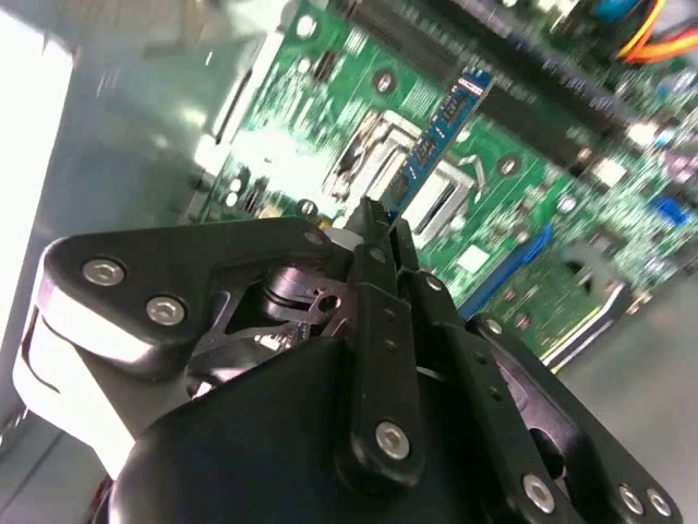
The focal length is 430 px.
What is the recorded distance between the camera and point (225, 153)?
0.23 metres

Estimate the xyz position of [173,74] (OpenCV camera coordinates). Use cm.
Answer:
(-4.8, -5.1, 12.0)

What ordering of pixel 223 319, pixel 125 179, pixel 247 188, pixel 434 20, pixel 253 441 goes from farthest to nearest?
pixel 247 188 > pixel 434 20 > pixel 125 179 > pixel 223 319 > pixel 253 441

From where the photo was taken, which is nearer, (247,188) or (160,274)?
(160,274)

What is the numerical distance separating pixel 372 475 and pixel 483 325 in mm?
71

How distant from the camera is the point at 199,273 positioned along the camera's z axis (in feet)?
0.28

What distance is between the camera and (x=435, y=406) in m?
0.09

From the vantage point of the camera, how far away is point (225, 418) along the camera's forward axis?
2.51 inches

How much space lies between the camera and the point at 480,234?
0.24 metres

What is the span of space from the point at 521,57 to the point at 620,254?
125mm

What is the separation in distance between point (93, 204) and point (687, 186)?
25.8cm

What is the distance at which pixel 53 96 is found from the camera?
0.249 feet

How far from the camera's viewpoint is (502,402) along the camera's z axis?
0.279 ft

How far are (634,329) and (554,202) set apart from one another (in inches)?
3.76

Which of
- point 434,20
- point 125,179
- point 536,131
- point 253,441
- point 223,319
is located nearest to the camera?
point 253,441

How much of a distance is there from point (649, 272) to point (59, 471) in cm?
30.0

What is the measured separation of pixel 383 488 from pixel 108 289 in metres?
0.05

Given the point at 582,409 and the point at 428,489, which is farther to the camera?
the point at 582,409

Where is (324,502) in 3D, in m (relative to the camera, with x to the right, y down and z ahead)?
(-0.003, 0.034, 0.059)

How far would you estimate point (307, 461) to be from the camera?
6.4cm

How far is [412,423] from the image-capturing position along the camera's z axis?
0.231 ft

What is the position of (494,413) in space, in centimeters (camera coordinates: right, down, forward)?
(2.8, 2.9, 8.1)

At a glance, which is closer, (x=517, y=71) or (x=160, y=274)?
(x=160, y=274)
